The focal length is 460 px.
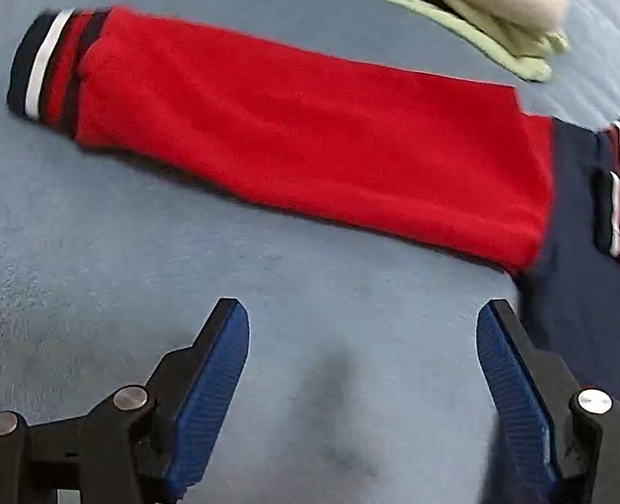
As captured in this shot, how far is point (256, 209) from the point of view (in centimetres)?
20.5

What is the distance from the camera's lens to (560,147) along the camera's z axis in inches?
11.56

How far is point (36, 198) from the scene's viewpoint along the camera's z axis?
16.9 centimetres

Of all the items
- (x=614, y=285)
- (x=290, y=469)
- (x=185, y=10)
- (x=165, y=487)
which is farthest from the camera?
(x=614, y=285)

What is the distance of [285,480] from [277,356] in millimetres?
50

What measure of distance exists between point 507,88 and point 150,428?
0.888ft

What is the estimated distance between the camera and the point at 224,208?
199 mm

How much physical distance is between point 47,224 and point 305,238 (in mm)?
113

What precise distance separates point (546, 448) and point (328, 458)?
0.124 metres

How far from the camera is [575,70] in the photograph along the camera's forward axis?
0.362m

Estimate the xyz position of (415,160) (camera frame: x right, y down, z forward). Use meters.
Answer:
(0.055, -0.048, 0.236)

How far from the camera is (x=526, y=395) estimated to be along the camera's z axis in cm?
7.7

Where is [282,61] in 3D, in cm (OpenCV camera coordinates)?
(-1.5, -9.5, 22.1)

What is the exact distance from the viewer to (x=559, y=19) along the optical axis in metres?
0.283

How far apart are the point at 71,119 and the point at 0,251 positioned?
6.3cm

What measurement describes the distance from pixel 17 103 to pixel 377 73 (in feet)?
0.615

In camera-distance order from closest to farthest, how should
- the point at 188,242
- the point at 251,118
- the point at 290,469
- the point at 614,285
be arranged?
the point at 290,469, the point at 188,242, the point at 251,118, the point at 614,285

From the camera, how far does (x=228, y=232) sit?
19.6 centimetres

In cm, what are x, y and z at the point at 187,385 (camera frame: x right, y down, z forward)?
(-2.1, 2.3, 7.7)

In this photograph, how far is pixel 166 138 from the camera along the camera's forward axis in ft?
0.608

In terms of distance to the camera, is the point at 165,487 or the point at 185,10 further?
the point at 185,10

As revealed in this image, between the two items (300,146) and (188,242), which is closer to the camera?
(188,242)

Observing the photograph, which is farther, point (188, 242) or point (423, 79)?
point (423, 79)
